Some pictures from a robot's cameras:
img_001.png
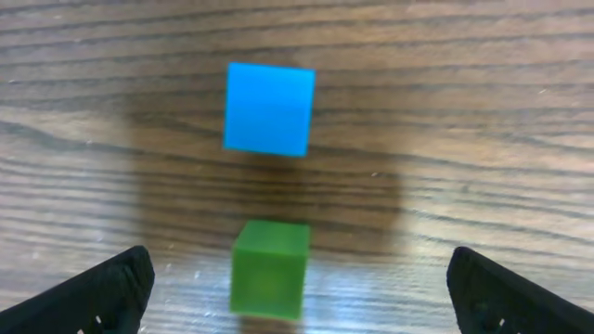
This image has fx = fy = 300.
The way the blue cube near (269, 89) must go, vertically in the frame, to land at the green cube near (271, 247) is down.
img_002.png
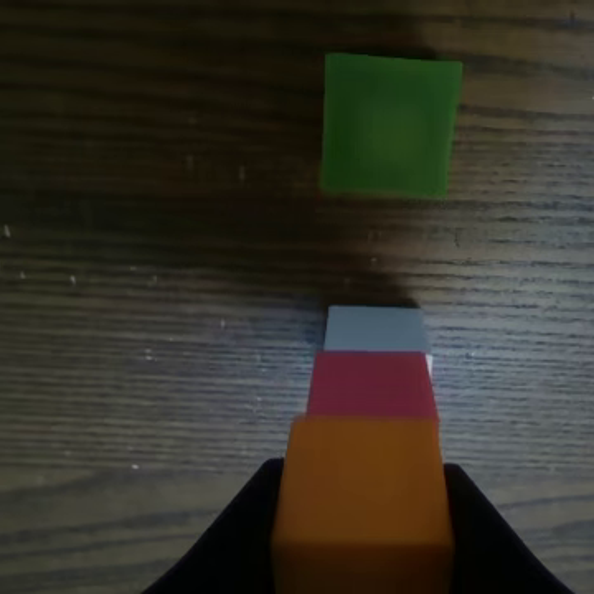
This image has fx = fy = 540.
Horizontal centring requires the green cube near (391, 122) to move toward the left.
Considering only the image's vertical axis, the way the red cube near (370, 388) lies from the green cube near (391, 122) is down.
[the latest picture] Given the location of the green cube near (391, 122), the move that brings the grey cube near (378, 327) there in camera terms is 0.001 m right, 0.042 m up and 0.032 m back.
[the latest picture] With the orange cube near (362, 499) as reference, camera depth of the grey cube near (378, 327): farther.
